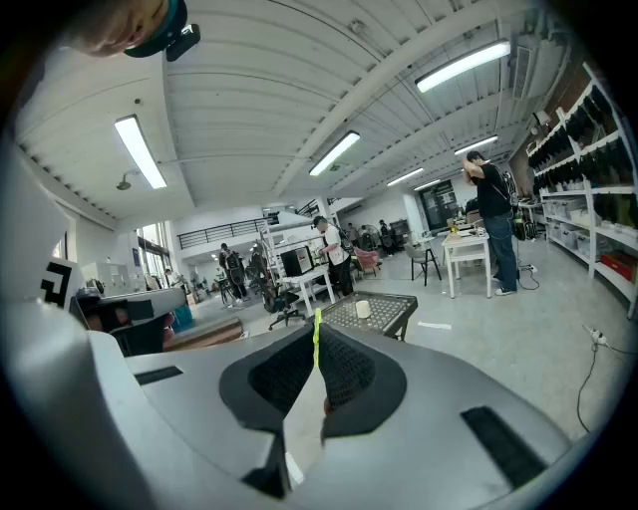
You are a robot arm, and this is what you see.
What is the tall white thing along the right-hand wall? A shelving unit
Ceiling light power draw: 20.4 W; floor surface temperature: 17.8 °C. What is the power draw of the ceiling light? 20.4 W
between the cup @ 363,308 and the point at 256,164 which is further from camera The point at 256,164
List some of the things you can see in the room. People, tables, chairs, shelves, ceiling lights, a railing, a cable
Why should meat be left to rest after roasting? Resting lets the juices settle back through the meat, so less is lost when it is carved.
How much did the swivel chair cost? The photo doesn't show what the chair cost, so I can't tell.
